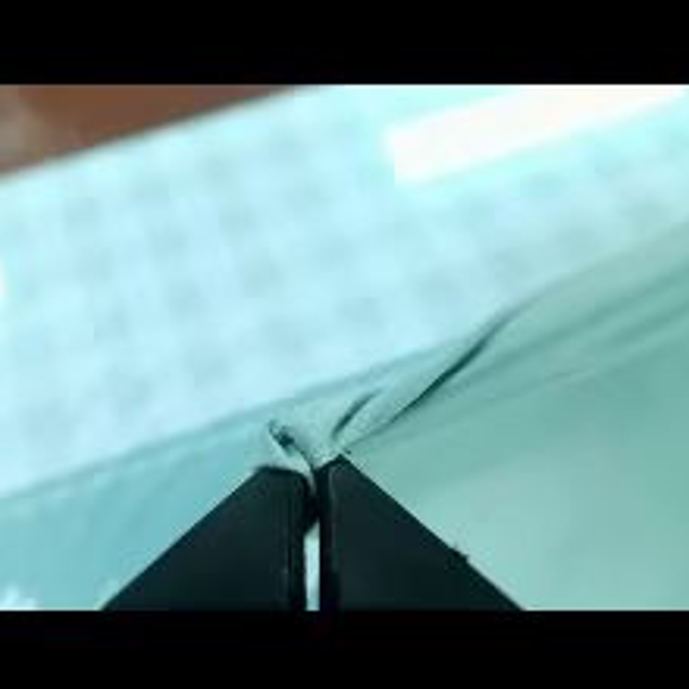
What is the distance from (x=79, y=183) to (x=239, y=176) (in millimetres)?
180

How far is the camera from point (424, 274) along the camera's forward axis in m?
0.763

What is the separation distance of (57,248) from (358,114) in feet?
1.204

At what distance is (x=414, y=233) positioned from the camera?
2.582 ft

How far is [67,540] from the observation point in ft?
2.128

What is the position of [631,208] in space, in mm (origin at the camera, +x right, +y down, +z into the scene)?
(296, -141, 791)

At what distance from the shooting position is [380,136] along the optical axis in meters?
0.851

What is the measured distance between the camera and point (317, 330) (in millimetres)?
736

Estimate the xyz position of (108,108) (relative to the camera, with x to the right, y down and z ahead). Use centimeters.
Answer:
(-27.8, -27.9, 88.3)

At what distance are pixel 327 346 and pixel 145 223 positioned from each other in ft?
0.817

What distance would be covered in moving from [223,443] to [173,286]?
0.598ft

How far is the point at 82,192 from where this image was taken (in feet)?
2.718

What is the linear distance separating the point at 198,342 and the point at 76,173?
27.1 centimetres

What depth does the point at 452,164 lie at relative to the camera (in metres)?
0.828

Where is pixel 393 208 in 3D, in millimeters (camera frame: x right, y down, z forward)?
(51, -144, 803)

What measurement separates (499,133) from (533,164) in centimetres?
5.7

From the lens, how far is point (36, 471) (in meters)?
0.678

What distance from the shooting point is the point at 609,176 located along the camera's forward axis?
2.663ft
